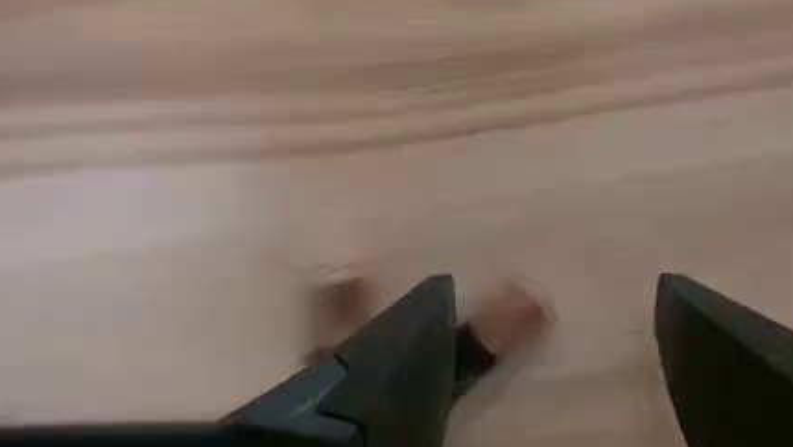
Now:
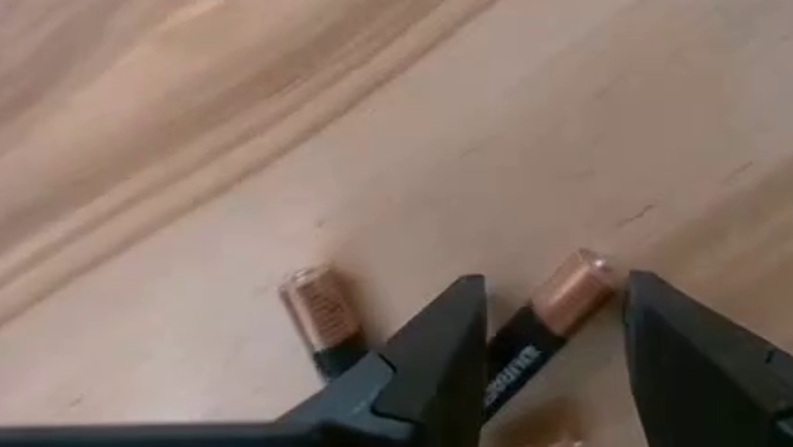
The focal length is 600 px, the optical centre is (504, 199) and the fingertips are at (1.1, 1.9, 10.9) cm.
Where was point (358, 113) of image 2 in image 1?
[439, 146]
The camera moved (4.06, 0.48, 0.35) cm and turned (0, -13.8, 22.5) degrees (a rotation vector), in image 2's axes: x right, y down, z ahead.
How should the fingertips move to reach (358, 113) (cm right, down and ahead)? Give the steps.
Match in image 1: (439, 146)
Lens distortion: small
Corrected for the turn = (439, 146) rotated by (0, 13.8, -22.5) degrees = (565, 147)
Shift in x = 565 - 358 = 207 px
Pixels from centre = 565 - 504 = 61 px
Depth = (focal length * move right - pixels from centre * move ahead) / shift = (600 * 4.06 - 61 * 0.35) / 207 = (2436 - 21.35) / 207 = 2414.65 / 207 = 11.7 cm
Right of the camera = (x - centre x) * depth / focal length = (358 - 504) * 11.7 / 600 = -2.8 cm
Down from the camera = (y - centre y) * depth / focal length = (113 - 199) * 11.7 / 600 = -1.7 cm
Offset = (right, down, depth) - fingertips = (-2.8, -1.7, 11.7) - (1.1, 1.9, 10.9) = (-3.9, -3.6, 0.8) cm
Between the fingers? no
